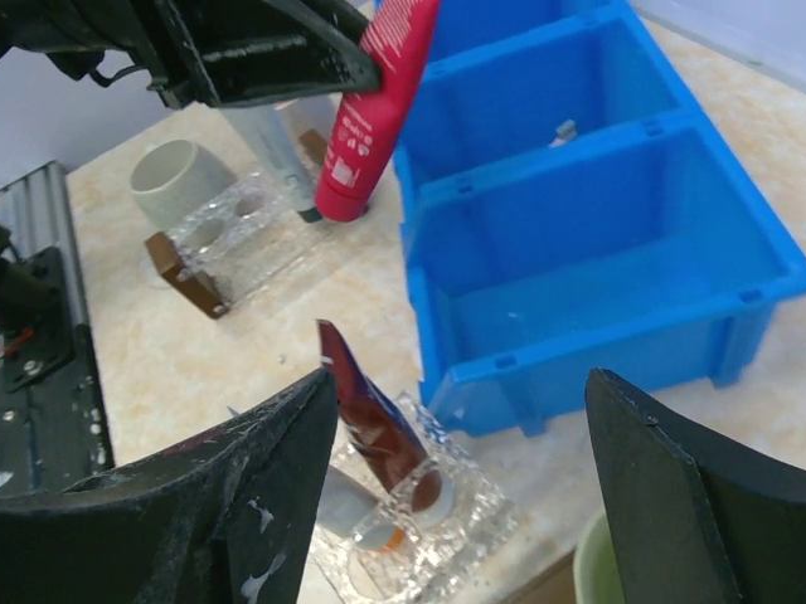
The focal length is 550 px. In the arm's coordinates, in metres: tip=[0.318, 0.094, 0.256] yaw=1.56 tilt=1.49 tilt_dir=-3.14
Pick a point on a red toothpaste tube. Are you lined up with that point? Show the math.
Red toothpaste tube: at (398, 34)
Spot straight below the gripper: (551, 558)
Offset right in the picture ≈ -0.027 m
Offset up in the picture ≈ 0.159 m
Picture right, in the arm's axes = (cos(yaw), sin(yaw)) = (cos(1.56), sin(1.56)) = (0.011, 1.000)
Picture up, in the arm's axes = (-sin(yaw), cos(yaw)) = (-1.000, 0.011)
Move = offset right × picture right + offset up × picture up = -0.027 × (0.011, 1.000) + 0.159 × (-1.000, 0.011) = (-0.159, -0.025) m
Goal = tip + move = (0.318, 0.094) + (-0.159, -0.025) = (0.159, 0.069) m
Distance to move = √((-0.159)² + (-0.025)²) = 0.161 m
Lined up (within 0.02 m)? 0.161 ≥ 0.02, so no
